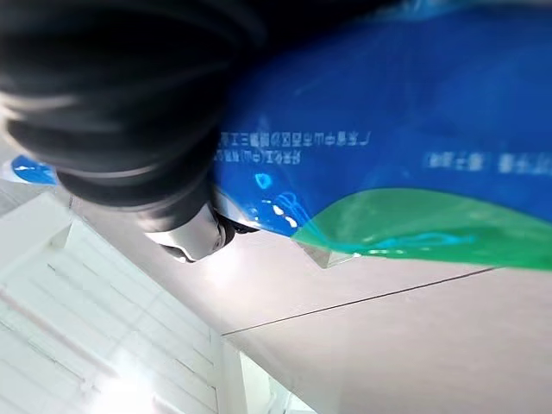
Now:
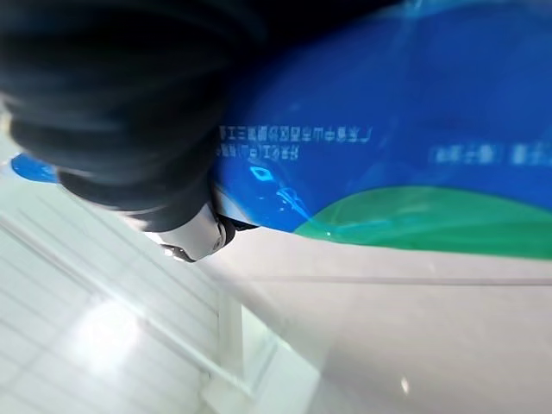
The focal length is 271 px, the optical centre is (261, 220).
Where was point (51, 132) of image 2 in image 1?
on the gripper
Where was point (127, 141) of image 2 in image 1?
on the gripper
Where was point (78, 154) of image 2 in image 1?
on the gripper
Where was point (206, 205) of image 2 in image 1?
on the gripper
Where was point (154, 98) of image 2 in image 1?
on the gripper
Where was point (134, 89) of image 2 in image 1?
on the gripper
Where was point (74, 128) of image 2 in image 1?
on the gripper
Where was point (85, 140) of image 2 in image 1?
on the gripper
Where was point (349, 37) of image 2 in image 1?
on the gripper
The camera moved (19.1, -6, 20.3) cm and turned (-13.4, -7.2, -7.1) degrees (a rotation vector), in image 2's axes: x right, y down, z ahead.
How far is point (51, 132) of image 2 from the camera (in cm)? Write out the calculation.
Match in image 1: it moves with the camera, so can't triangulate
Depth ≈ 6.3 cm
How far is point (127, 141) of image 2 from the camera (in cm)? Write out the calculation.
Match in image 1: it moves with the camera, so can't triangulate
Depth ≈ 6.1 cm
